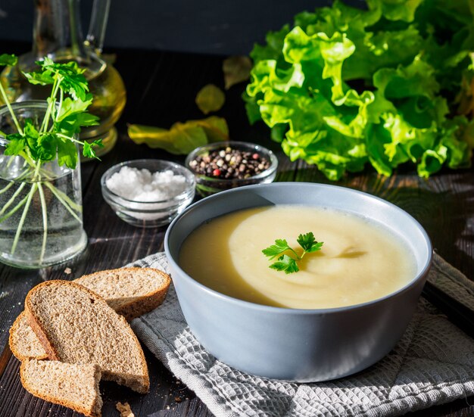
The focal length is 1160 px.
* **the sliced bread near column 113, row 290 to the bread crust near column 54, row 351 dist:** 8.5cm
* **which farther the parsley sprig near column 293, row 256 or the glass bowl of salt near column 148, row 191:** The glass bowl of salt
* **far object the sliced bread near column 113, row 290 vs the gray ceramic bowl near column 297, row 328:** The sliced bread
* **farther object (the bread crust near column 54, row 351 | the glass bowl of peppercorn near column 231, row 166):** The glass bowl of peppercorn
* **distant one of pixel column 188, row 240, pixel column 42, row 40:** Pixel column 42, row 40
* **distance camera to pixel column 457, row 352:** 69.0cm
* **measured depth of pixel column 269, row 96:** 92.4cm
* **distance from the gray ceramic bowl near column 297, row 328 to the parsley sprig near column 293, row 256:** 7.0cm
